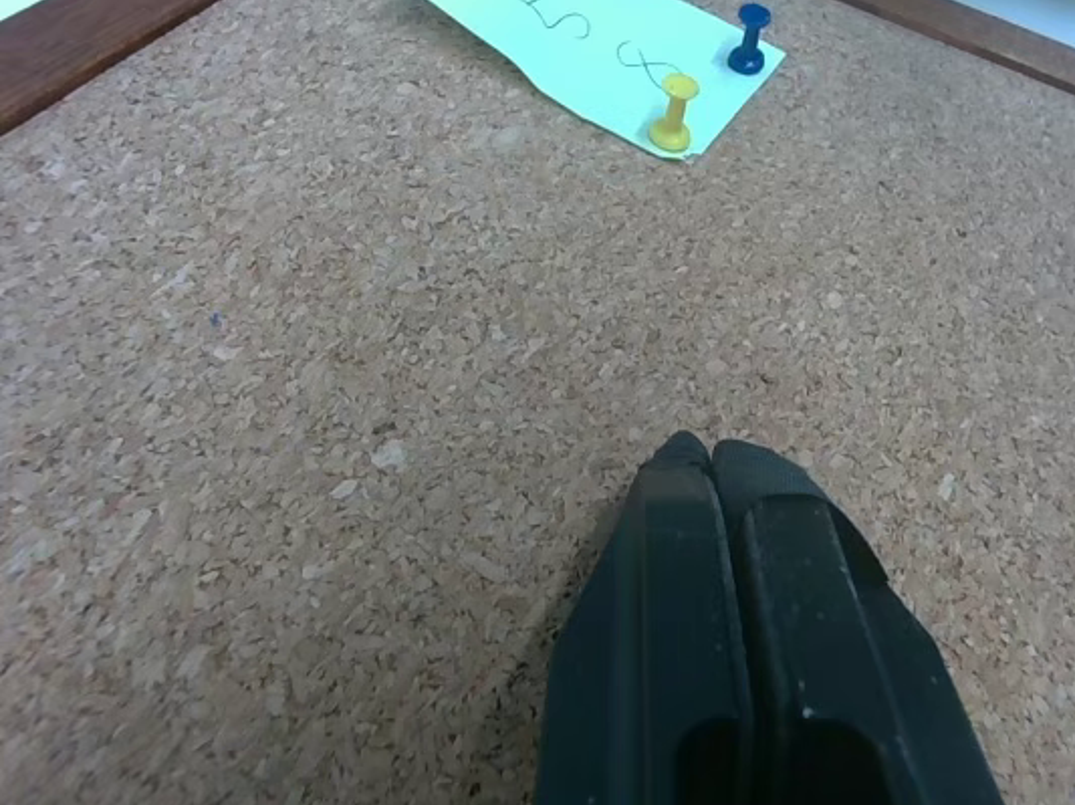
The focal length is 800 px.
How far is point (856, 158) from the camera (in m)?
0.156
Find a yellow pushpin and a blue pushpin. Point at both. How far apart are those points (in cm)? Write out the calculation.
Yellow pushpin: pixel (670, 132), depth ≈ 14.5 cm
Blue pushpin: pixel (747, 57), depth ≈ 16.3 cm
Offset in the image plane ≈ 2.7 cm
Depth offset = 16.3 − 14.5 = 1.8 cm
Straight-line distance = √(offset in the image plane² + depth offset²) = √(2.7² + 1.8²) = 3.2 cm
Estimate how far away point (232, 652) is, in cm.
8.4
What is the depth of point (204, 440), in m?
0.096
